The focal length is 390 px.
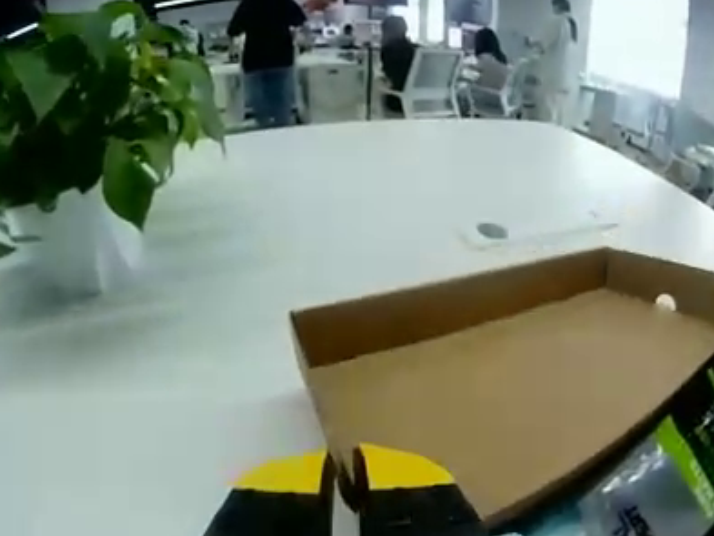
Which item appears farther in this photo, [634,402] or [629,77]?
[629,77]

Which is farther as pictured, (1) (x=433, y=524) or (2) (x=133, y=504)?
(2) (x=133, y=504)

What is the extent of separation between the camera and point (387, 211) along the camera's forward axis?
49.9cm

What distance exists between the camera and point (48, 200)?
245mm

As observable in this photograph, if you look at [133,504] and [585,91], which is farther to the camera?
[585,91]

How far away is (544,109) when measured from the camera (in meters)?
3.192

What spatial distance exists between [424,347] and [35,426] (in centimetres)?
31.4

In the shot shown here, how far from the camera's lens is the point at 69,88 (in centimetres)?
21.1

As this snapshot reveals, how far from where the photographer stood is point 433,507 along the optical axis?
0.074m

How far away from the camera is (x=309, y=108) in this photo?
2.796m

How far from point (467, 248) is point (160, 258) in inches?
14.04

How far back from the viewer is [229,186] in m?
0.578

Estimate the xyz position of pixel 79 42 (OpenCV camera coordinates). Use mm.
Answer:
(-199, -166, 187)

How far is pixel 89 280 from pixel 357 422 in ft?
1.101

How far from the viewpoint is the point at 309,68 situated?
8.630ft

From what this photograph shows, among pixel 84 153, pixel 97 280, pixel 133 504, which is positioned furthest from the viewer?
pixel 97 280

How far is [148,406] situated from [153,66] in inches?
13.13

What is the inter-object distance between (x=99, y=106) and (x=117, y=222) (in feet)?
0.453

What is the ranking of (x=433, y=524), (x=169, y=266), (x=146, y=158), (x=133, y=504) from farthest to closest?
(x=169, y=266) → (x=146, y=158) → (x=133, y=504) → (x=433, y=524)

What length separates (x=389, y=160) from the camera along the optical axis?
2.190 feet

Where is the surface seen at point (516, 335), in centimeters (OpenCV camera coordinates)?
(10.9, 4.5, 24.3)

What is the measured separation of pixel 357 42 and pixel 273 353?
3304 mm

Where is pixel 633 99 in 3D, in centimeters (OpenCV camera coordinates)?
(329.5, -203.0, 336.7)
